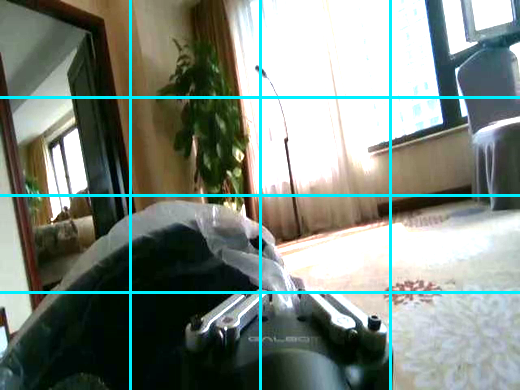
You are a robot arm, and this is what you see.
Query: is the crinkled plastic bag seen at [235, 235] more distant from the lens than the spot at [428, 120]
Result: no
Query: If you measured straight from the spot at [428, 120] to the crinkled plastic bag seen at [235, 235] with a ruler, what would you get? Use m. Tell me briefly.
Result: Around 2.72 m.
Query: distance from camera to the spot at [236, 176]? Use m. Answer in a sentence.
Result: The spot at [236, 176] sits about 2.37 m away.
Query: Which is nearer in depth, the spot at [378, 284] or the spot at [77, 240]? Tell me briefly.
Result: Should be the spot at [378, 284].
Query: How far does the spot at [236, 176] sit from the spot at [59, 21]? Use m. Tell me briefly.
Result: Somewhere around 1.90 m.
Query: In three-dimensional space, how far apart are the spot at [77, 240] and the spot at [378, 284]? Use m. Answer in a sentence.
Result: The distance is about 3.71 m.
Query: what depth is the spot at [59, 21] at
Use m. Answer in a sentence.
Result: It's 2.36 m away.
